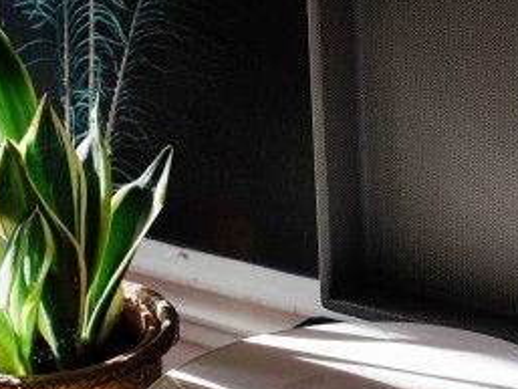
please estimate depth for the small green plant at [41, 222]
A rough figure will do. Answer: Approximately 151 centimeters.
please estimate depth for the variegated green leaf at [125, 236]
A rough figure will do. Answer: Approximately 157 centimeters.
How long is the variegated green leaf at [125, 236], measured along its longest visible side? A rough figure will do. Answer: 15 centimeters, roughly.
